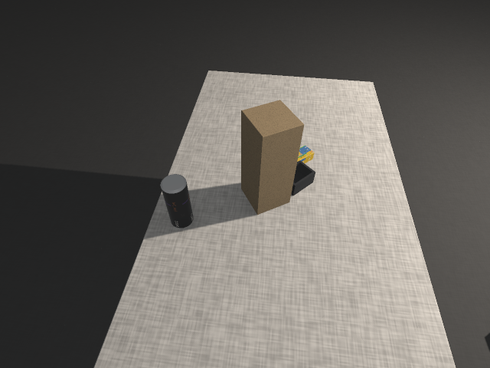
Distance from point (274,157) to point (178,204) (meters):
0.222m
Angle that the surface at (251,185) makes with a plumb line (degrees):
0 deg
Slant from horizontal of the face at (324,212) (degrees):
0 deg
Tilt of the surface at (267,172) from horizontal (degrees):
90 deg
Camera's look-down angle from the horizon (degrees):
48 deg
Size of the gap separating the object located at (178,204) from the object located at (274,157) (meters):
0.141m
